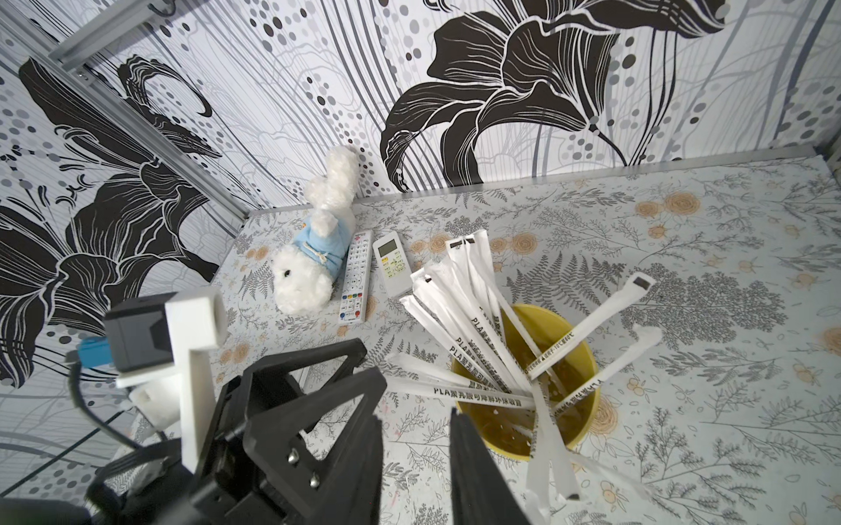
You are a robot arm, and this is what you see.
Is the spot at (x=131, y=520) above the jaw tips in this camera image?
No.
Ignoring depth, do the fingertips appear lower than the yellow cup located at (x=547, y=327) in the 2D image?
Yes.
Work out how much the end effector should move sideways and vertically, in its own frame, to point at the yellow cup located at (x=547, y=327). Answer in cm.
11.6 right, 7.9 down
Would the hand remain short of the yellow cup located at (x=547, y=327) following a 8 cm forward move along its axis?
Yes.
